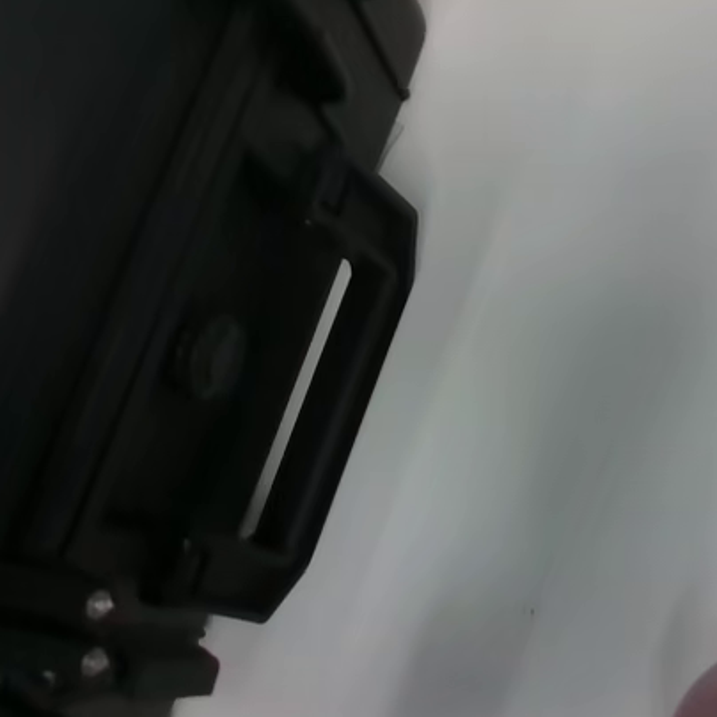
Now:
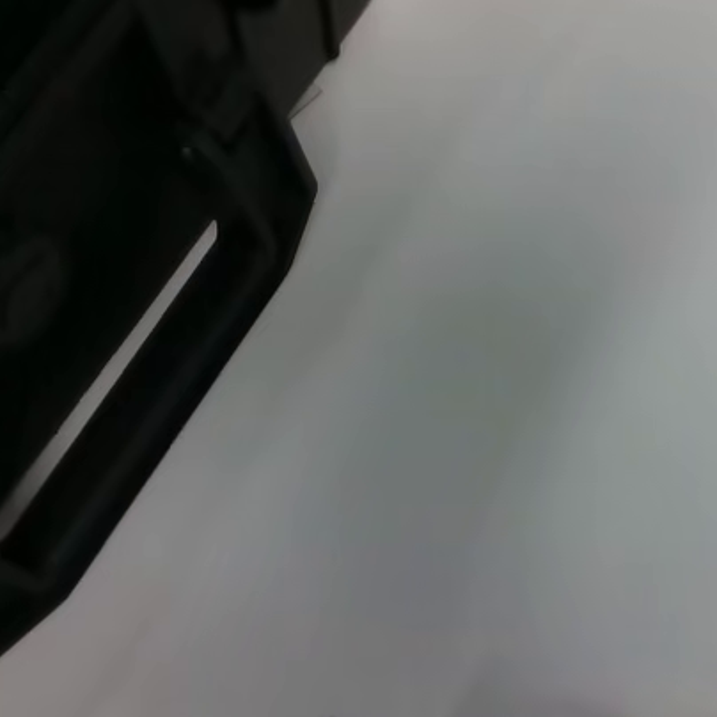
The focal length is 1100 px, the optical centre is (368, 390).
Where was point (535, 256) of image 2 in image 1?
[606, 216]
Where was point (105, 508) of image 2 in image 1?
[318, 495]
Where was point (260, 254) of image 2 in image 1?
[383, 277]
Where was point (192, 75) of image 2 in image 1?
[297, 167]
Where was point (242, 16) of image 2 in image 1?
[325, 107]
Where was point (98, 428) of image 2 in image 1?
[298, 437]
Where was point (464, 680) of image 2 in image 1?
[624, 567]
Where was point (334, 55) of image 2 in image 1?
[406, 96]
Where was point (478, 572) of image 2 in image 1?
[616, 480]
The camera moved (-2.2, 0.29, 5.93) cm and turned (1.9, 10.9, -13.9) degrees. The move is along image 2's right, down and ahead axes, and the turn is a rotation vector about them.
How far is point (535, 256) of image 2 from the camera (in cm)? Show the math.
Same point in image 1: (606, 216)
Lens distortion: small
Corrected for the turn = (606, 216) rotated by (-1.9, -10.9, 13.9) degrees = (424, 292)
Disparity in x = 424 - 535 = -111 px
Pixels from centre = 424 - 368 = 56 px
Depth = (focal length * move right - pixels from centre * move ahead) / disparity = (1100 * (-2.2) - 56 * 5.93) / (-111) = (-2420 - 332.08) / (-111) = -2752.08 / (-111) = 24.8 cm
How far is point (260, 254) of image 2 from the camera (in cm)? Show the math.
Same point in image 1: (383, 277)
Lens distortion: small
Corrected for the turn = (383, 277) rotated by (-1.9, -10.9, 13.9) degrees = (197, 294)
Disparity in x = 197 - 260 = -63 px
Pixels from centre = 197 - 368 = -171 px
Depth = (focal length * move right - pixels from centre * move ahead) / disparity = (1100 * (-2.2) - (-171) * 5.93) / (-63) = (-2420 - (-1014.03)) / (-63) = -1405.97 / (-63) = 22.3 cm
